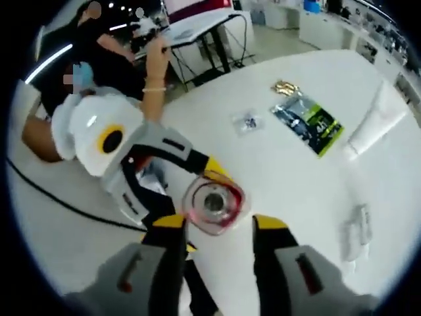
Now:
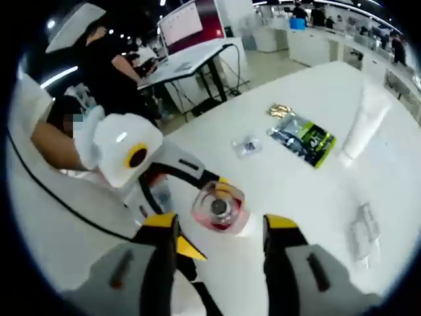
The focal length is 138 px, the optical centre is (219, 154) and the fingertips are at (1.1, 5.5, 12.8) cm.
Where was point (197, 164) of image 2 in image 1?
[184, 143]
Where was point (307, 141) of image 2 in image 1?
[313, 125]
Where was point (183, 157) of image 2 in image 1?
[167, 136]
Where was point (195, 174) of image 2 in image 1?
[181, 155]
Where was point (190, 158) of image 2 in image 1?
[175, 137]
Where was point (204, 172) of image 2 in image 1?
[191, 153]
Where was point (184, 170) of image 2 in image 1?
[169, 150]
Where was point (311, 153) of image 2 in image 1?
[316, 139]
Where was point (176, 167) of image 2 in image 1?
[160, 148]
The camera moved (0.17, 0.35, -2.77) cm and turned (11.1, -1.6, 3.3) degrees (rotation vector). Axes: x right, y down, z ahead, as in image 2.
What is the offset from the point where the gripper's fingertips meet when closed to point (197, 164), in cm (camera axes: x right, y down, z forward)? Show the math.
Match in image 1: (184, 143)
Lens distortion: small
With the camera's turn undone = (184, 143) rotated by (-11.1, 1.6, -3.3) degrees = (188, 172)
Shift in x = 188 - 197 = -9 px, too small to triangulate
Depth ~ 18.2 cm
Right of the camera = (x - centre x) * depth / focal length = (197 - 219) * 18.2 / 138 = -2.9 cm
Down from the camera = (y - centre y) * depth / focal length = (164 - 154) * 18.2 / 138 = 1.3 cm
Offset = (right, down, depth) - fingertips = (-2.9, 1.3, 18.2) - (1.1, 5.5, 12.8) = (-4.0, -4.2, 5.4) cm
Between the fingers? no
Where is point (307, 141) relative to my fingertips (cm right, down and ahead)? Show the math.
Match in image 1: (313, 125)
Lens distortion: too large to triangulate
Depth ~ 27.3 cm
Right of the camera ~ 20.6 cm
Down from the camera ~ -3.0 cm
Offset = (right, down, depth) - fingertips = (20.6, -3.0, 27.3) - (1.1, 5.5, 12.8) = (19.5, -8.5, 14.5) cm
Between the fingers? no
